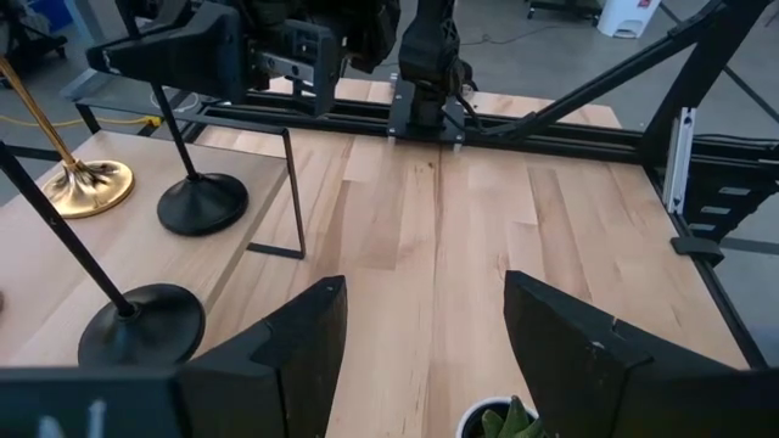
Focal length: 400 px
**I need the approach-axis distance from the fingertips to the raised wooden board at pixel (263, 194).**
approx. 8.9 in

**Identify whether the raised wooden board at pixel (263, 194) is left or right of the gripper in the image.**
left

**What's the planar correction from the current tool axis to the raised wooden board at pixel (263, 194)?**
left: 4.8 in, then down: 1.4 in

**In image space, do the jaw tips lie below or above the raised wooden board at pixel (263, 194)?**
below

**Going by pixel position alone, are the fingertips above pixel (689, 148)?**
no

